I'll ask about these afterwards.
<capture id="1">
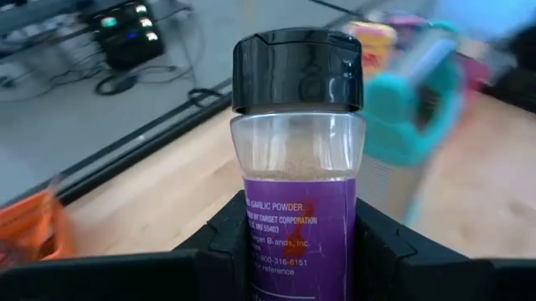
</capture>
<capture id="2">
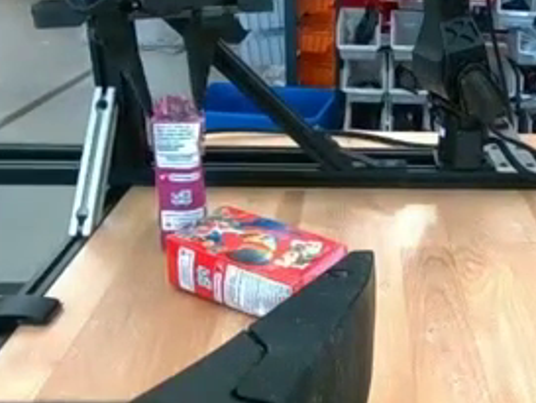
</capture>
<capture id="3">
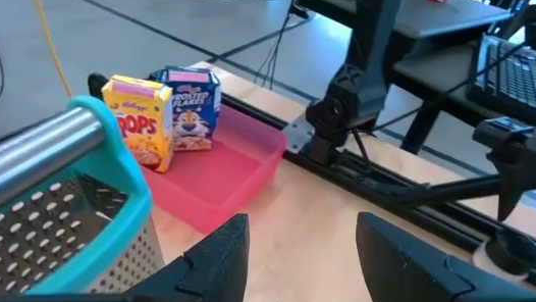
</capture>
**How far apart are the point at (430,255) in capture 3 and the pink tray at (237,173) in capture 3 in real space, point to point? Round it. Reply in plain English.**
Roughly 45 centimeters in a straight line.

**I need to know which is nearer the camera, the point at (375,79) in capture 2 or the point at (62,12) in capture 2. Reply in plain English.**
The point at (62,12) in capture 2 sits closer.

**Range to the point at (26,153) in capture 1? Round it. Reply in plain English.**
Around 168 centimeters.

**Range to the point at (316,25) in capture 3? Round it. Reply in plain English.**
385 centimeters from the camera.

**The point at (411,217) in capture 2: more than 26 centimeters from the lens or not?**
Yep.

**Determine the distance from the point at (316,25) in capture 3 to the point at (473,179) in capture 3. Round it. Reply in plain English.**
Approximately 374 centimeters.

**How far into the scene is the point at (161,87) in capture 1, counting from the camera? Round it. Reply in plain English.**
It's 203 centimeters away.

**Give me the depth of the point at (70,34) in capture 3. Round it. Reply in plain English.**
Approximately 274 centimeters.

